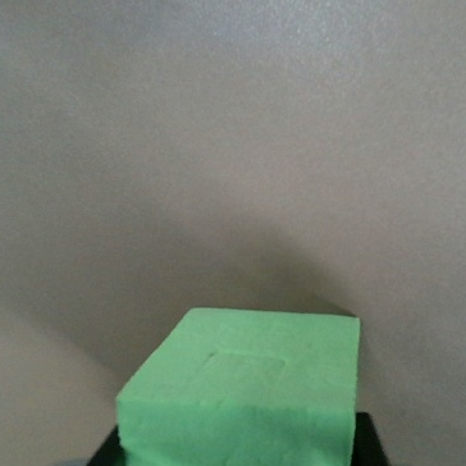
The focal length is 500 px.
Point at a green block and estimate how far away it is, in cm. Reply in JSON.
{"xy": [237, 416], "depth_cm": 11.9}
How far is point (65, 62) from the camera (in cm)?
16.2
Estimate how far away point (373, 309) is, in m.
0.170
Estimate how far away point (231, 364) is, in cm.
13.8
